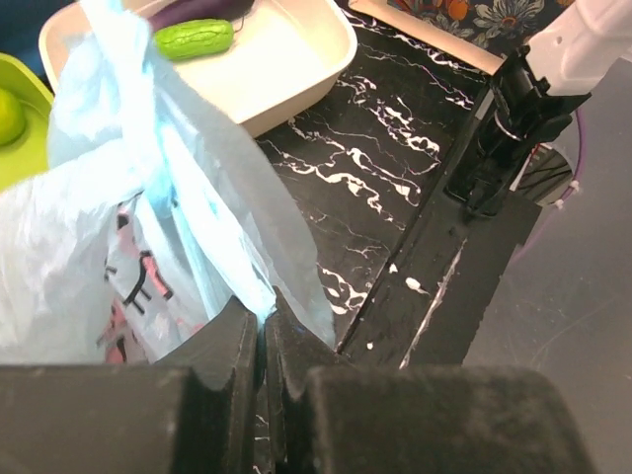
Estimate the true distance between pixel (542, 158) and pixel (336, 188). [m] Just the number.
0.281
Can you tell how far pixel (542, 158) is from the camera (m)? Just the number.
0.598
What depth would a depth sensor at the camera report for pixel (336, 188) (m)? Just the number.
0.548
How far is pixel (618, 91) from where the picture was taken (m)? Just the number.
0.656
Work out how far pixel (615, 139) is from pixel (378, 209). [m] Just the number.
0.350
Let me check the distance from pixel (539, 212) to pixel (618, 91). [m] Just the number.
0.248
